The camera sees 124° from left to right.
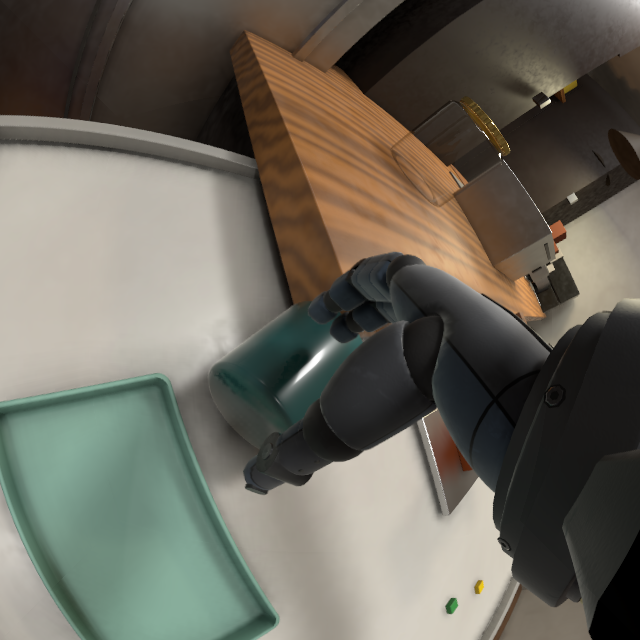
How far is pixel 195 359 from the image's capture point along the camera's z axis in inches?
9.16

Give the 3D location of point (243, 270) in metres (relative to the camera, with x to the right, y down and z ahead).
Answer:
(-0.082, -0.053, 0.306)

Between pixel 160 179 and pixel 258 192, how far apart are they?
0.460ft

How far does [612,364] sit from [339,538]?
301mm

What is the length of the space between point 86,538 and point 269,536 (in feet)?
0.485

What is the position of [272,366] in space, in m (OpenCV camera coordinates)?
(-0.030, 0.029, 0.183)

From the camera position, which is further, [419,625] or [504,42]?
[504,42]

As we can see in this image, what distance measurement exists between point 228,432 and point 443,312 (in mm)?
209

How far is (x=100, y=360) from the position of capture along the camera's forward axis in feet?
0.584

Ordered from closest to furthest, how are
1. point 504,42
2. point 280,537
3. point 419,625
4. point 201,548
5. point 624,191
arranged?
point 201,548 < point 280,537 < point 419,625 < point 504,42 < point 624,191

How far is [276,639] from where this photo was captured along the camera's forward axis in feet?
0.484

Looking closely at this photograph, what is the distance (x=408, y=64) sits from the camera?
70.8 cm

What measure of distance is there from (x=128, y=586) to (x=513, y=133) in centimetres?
307.1

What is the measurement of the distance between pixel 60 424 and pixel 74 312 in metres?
0.087

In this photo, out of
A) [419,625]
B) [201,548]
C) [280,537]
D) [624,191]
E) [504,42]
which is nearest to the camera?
[201,548]

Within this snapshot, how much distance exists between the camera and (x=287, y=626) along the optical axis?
0.526 ft

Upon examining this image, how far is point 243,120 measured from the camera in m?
0.497

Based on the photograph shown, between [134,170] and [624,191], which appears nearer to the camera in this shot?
[134,170]

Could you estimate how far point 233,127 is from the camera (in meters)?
0.529

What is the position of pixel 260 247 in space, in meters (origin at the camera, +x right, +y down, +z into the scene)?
(-0.070, -0.085, 0.336)

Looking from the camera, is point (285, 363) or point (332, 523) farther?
point (332, 523)

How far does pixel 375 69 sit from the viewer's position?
2.535ft

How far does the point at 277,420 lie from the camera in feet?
0.574
